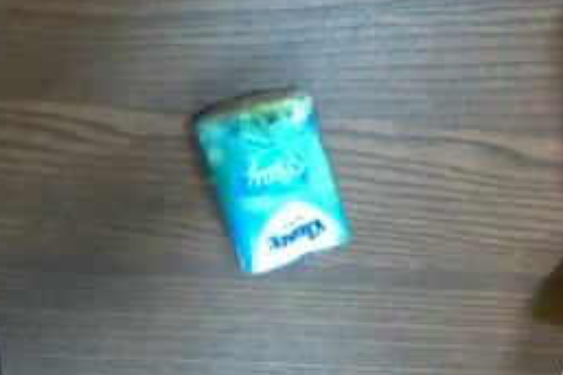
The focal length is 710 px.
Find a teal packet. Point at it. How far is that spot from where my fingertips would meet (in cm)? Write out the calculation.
Where the fingertips would meet: at (319, 360), depth ≈ 9.5 cm
Teal packet: at (261, 141), depth ≈ 31.0 cm
Ahead = object depth - fingertip depth = 31.0 - 9.5 = 21.5 cm
Right of the fingertips ≈ -2.7 cm
Down from the fingertips ≈ -1.9 cm
Straight-line distance = sqrt(ahead^2 + right^2 + down^2) = sqrt(21.5^2 + (-2.7)^2 + (-1.9)^2) = 21.8 cm
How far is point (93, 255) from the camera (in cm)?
33.2
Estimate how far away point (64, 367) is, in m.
0.335
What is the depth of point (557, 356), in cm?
38.1
